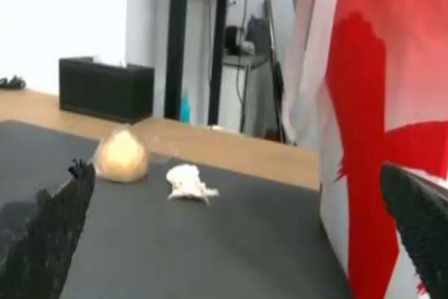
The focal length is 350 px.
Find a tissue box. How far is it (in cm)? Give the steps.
Pixel: (112, 93)
Endpoints: (59, 82), (152, 97)
Apparent size = √((152 − 59)² + (97 − 82)²) = 94 px
Physical size ≈ 22.4 cm
Depth = focal length × physical size / apparent size = 350 × 22.4 / 94 = 83.4 cm
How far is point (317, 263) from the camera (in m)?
0.426
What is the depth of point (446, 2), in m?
0.225
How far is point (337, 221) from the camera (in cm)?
34.2
